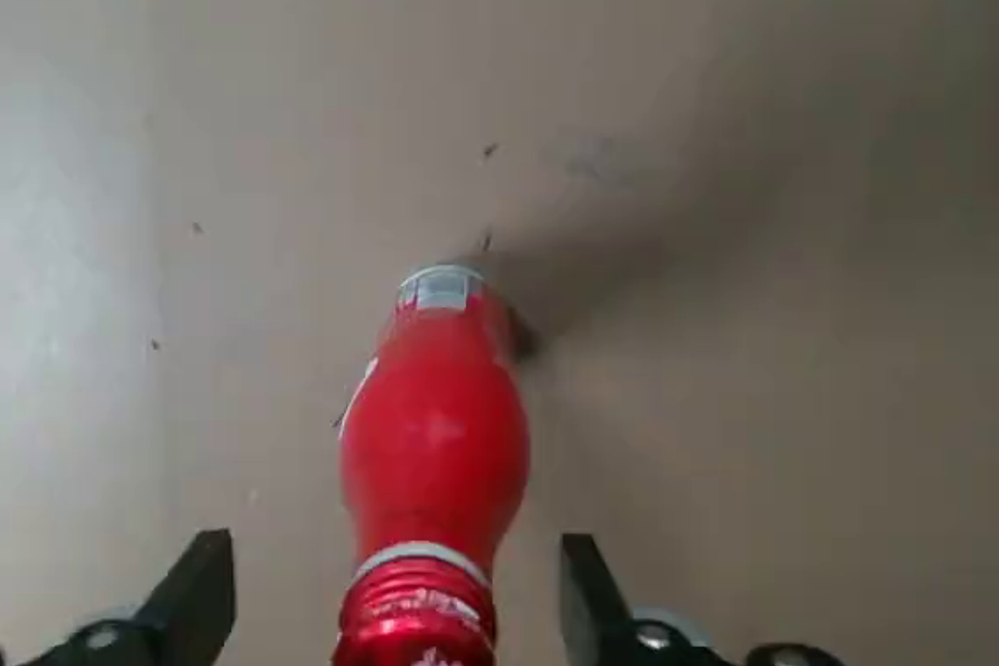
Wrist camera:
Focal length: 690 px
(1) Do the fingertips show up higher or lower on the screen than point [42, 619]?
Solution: Higher.
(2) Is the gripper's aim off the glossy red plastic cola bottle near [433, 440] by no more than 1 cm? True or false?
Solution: False.
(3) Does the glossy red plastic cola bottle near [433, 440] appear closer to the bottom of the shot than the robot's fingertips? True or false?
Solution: False.
